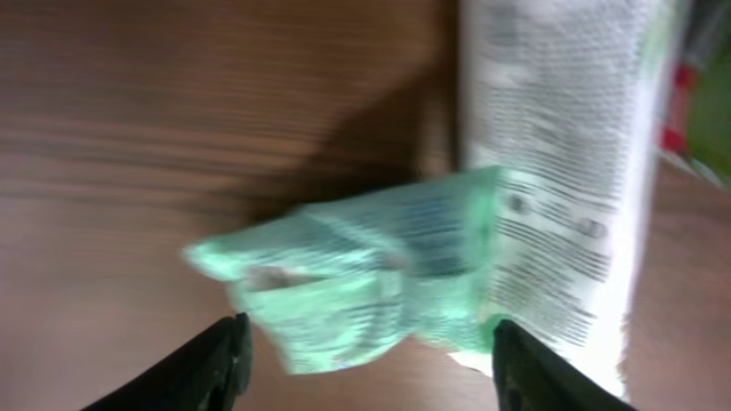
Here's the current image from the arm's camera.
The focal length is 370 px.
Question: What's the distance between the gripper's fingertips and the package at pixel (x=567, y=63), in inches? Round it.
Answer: 3 in.

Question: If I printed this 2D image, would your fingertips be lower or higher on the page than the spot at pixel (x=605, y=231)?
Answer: Lower.

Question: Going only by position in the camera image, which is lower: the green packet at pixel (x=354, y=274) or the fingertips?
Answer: The fingertips.

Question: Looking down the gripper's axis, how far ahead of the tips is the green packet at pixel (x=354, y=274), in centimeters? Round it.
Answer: 4 cm.

